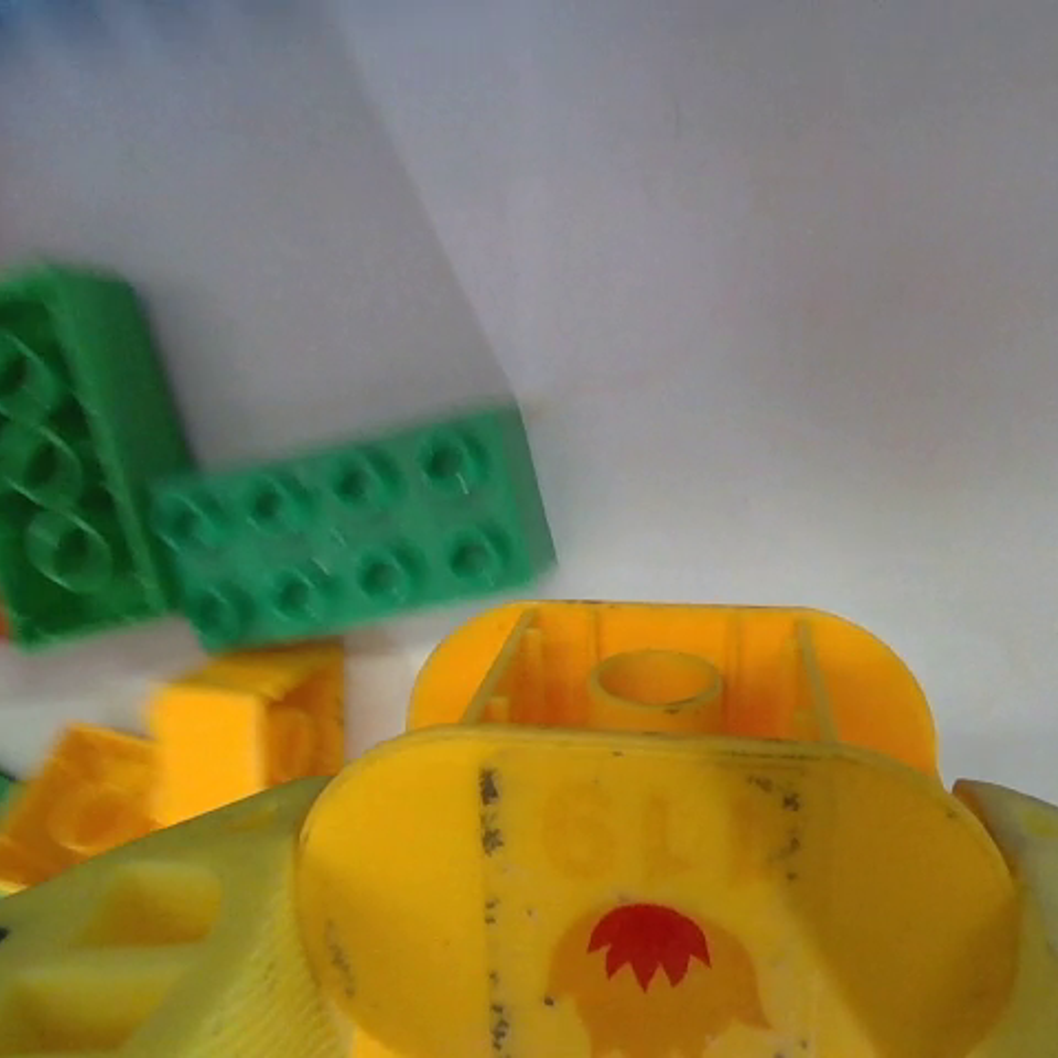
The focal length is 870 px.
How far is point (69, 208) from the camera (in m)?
0.165
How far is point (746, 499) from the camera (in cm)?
15.6
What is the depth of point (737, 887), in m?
0.065
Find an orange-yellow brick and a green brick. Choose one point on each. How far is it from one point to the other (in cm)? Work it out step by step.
Orange-yellow brick: at (254, 721), depth ~ 14.1 cm
Green brick: at (62, 428), depth ~ 15.0 cm
Gap across the image ~ 6.2 cm
Depth gap = 15.0 - 14.1 = 0.9 cm
Distance = sqrt(gap across the image**2 + depth gap**2) = sqrt(6.2**2 + 0.9**2) = 6.3 cm
